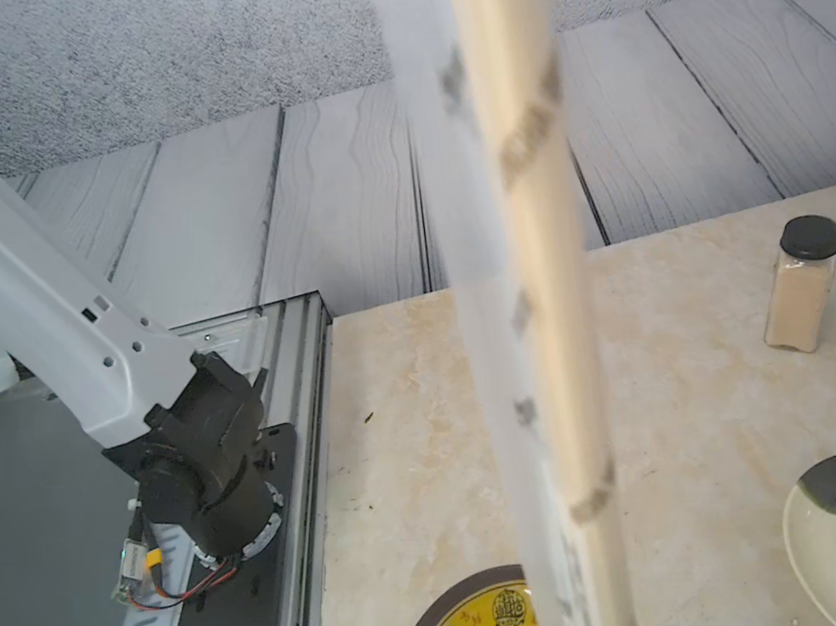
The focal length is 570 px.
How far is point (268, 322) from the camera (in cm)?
64.1
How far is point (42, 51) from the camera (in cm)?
50.3
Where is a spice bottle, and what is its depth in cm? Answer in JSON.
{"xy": [802, 285], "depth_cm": 46.7}
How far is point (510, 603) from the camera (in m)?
0.38
